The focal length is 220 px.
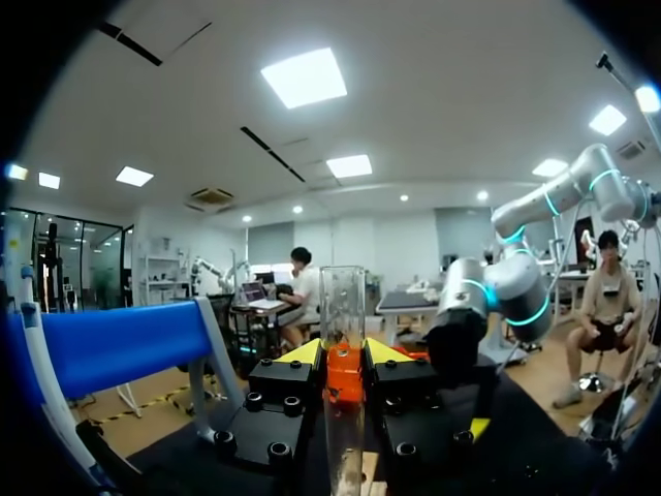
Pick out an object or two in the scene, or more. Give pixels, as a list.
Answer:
- tube (343, 301)

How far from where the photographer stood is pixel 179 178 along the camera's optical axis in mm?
2581

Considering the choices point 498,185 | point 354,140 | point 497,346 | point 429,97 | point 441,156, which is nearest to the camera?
point 429,97

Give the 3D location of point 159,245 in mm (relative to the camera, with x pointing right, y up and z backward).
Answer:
(-3672, 270, -3297)

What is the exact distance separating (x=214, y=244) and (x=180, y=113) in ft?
13.300

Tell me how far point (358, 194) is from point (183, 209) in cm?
381.2

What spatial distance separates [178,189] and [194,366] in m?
4.026

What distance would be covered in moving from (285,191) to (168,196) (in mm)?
2369

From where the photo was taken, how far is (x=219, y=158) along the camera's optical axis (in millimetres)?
2400

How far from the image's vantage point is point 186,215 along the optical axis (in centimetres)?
404.2

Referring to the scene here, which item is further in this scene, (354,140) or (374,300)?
(374,300)

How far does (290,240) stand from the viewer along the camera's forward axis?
18.905ft

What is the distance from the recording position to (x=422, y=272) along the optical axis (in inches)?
197.16

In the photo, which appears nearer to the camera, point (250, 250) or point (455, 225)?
point (455, 225)

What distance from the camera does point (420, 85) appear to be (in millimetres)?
1420

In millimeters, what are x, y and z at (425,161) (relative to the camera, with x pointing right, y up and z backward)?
(1270, 1481, -2951)

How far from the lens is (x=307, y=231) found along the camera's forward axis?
5.691m

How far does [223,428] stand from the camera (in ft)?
0.926
